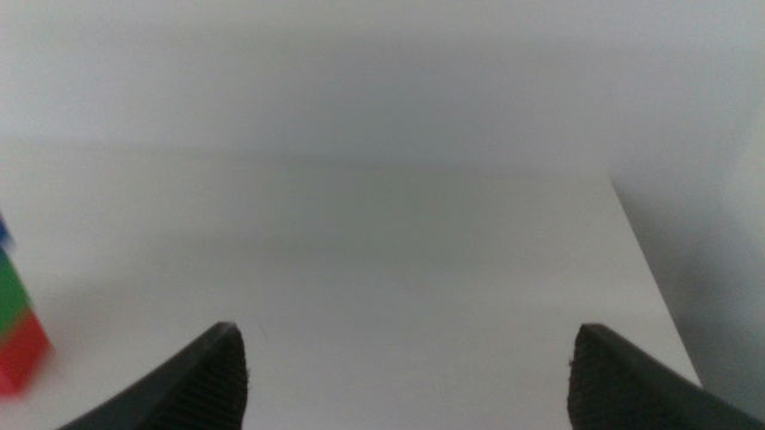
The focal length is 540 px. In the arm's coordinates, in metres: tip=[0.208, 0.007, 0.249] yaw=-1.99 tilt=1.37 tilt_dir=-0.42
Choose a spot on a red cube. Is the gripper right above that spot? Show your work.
Red cube: pixel (22, 356)
Going straight down, the gripper lands: below the picture
Gap right in the picture ≈ -0.265 m
Gap up in the picture ≈ 0.193 m
Picture right, in the arm's axes = (cos(yaw), sin(yaw)) = (cos(-1.99), sin(-1.99)) = (-0.407, -0.913)
Picture up, in the arm's axes = (-sin(yaw), cos(yaw)) = (0.913, -0.407)
Move = gap right · picture right + gap up · picture up = -0.265 · (-0.407, -0.913) + 0.193 · (0.913, -0.407) = (0.284, 0.163) m
New position = tip + move = (0.208, 0.007) + (0.284, 0.163) = (0.492, 0.170) m
Distance to move = √(0.284² + 0.163²) = 0.327 m
Lined up (within 0.02 m)? 0.327 ≥ 0.02, so no
